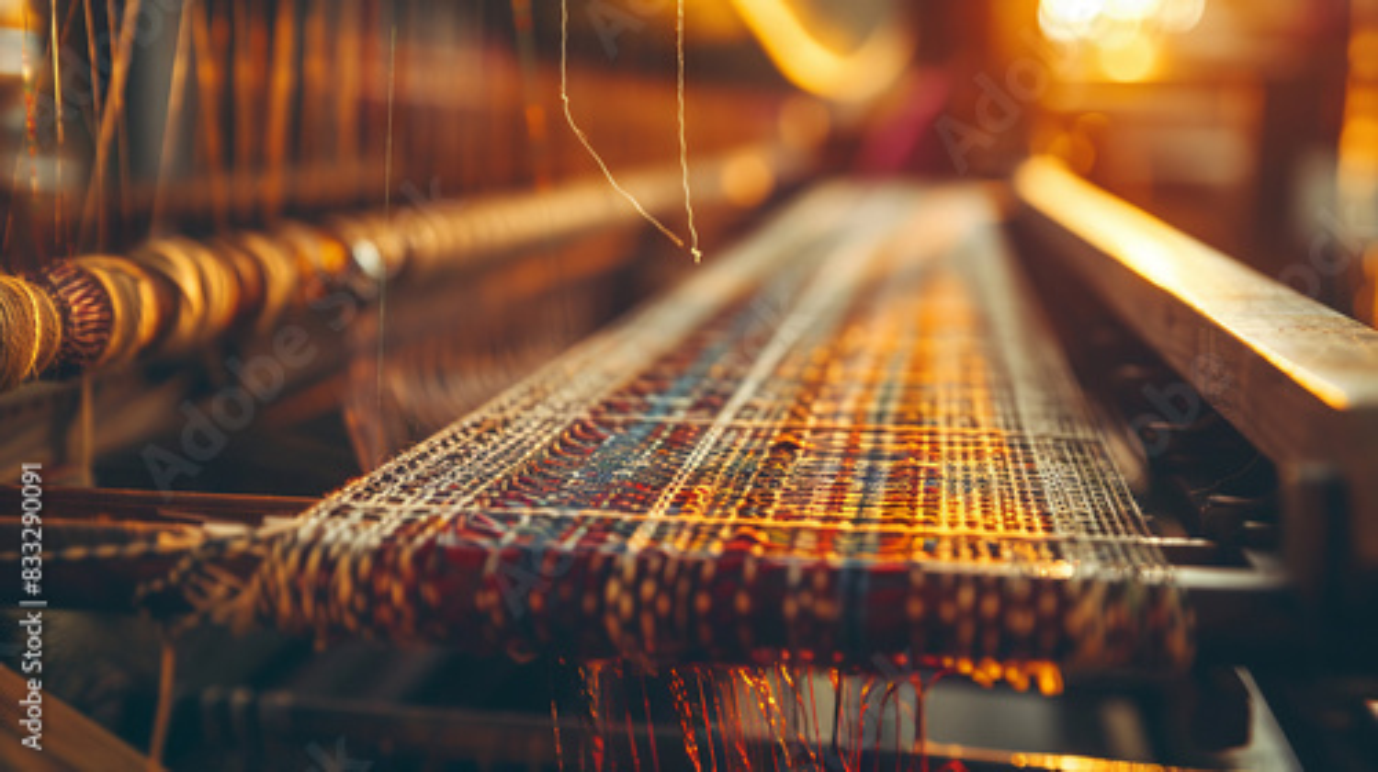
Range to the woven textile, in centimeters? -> The woven textile sits 81.8 cm from the camera.
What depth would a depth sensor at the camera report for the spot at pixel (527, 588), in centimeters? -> The distance from the camera to the spot at pixel (527, 588) comes out to 70.4 cm.
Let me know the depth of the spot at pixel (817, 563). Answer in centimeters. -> Measured from the camera, the spot at pixel (817, 563) is 69.1 cm away.
